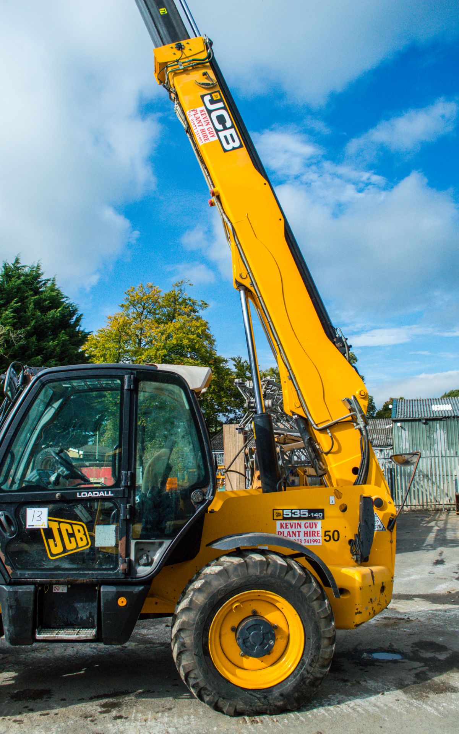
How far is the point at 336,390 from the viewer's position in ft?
15.8

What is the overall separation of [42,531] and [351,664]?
9.21ft

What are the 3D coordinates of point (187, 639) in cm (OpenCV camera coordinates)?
(-28, 180, 353)

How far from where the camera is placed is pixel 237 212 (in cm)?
512

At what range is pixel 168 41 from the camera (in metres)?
5.50

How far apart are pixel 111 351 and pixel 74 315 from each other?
2.55 meters

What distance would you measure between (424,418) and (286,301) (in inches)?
750

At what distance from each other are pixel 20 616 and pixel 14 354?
19.2 metres

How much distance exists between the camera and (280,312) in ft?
16.2

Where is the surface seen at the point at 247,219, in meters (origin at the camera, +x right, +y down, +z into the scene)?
(0.17, -1.41, 5.09)

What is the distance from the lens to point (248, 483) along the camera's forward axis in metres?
12.0

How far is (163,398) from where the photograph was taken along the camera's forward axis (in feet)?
13.1

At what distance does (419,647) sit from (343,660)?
864 mm

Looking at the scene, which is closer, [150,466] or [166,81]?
[150,466]

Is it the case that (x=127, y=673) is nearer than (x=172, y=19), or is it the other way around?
(x=127, y=673)

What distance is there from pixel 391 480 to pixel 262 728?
754 inches

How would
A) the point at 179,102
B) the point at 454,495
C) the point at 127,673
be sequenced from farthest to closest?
1. the point at 454,495
2. the point at 179,102
3. the point at 127,673

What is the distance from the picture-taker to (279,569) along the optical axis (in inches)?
144

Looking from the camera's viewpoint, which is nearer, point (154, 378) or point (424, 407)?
point (154, 378)

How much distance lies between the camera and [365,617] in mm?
3918

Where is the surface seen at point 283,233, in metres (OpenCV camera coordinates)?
(0.52, -1.28, 5.11)

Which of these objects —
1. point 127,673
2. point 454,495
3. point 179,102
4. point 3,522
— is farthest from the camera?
point 454,495

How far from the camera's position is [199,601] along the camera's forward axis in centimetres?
357
